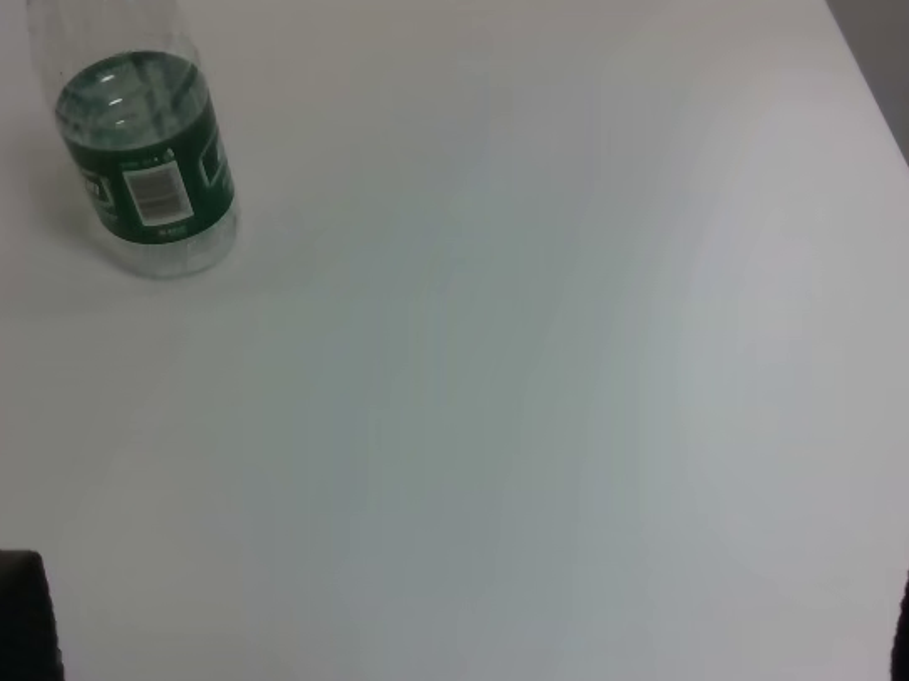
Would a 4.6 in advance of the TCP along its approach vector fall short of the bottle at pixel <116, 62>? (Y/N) Y
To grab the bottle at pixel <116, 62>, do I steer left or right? Left
